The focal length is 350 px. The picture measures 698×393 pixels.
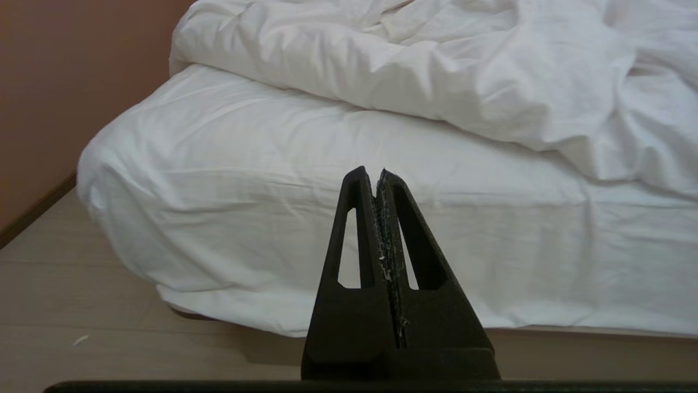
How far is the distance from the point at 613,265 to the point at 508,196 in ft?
0.60

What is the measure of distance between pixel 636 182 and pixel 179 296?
655mm

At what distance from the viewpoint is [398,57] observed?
446 millimetres

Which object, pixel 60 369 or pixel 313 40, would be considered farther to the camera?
pixel 60 369

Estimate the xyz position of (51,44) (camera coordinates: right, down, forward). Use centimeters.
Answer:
(-104.4, -54.1, 123.3)

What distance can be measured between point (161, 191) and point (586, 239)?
559 mm

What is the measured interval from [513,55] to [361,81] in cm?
19.0

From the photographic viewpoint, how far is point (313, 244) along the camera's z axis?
495mm

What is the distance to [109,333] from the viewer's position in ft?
2.81

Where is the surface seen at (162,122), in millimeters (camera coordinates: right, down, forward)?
(-273, -111, 514)

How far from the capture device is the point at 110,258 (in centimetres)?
104.2

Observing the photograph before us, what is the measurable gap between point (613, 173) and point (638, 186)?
1.87 inches

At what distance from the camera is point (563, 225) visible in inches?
17.29

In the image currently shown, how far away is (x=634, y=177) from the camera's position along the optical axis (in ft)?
1.35

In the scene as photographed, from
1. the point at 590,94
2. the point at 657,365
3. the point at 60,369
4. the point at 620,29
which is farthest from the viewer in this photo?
the point at 60,369

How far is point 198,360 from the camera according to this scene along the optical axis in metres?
0.80

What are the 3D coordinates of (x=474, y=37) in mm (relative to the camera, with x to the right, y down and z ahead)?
(153, -196, 427)

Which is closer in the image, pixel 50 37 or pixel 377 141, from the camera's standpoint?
pixel 377 141

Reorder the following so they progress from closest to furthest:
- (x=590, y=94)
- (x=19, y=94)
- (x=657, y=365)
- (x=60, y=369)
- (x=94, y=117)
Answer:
(x=590, y=94) → (x=657, y=365) → (x=60, y=369) → (x=19, y=94) → (x=94, y=117)

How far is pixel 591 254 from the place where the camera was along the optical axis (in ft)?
1.49

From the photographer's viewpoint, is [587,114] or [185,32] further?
[185,32]

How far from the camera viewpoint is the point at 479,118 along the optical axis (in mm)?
422

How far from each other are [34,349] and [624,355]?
1.29 m
